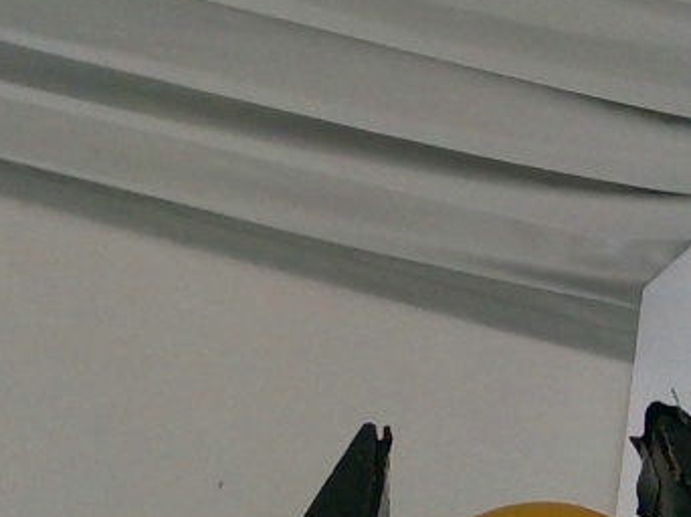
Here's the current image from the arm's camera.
<question>in the picture how much farther away pixel column 435, row 326 is than pixel column 158, row 126
In inches, please. Just the number.</question>
<answer>6.7</answer>
<question>What's the depth of pixel column 33, row 219 in this frame in inches? Just the number.</question>
<answer>36.7</answer>
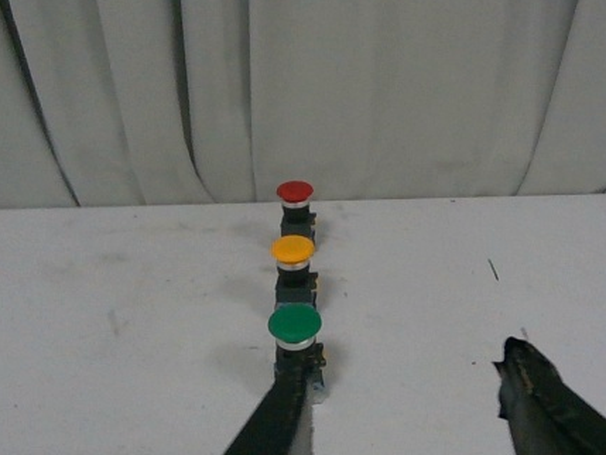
<question>in the picture how much farther away pixel column 451, row 113 is than pixel column 334, row 424
In inches, please. Just the number.</question>
<answer>8.9</answer>
<question>What's the depth of pixel column 530, row 426 in this frame in inches? Just the number.</question>
<answer>3.3</answer>
